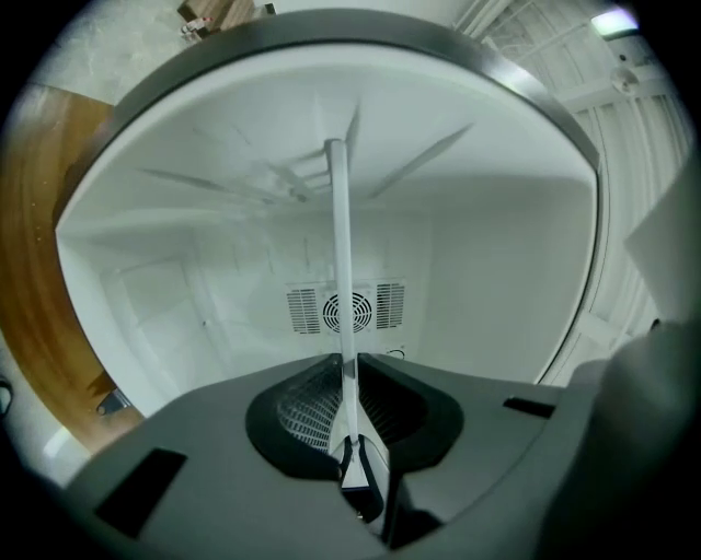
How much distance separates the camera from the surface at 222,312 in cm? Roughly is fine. 25
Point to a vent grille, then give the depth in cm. 362,312, 26 centimetres
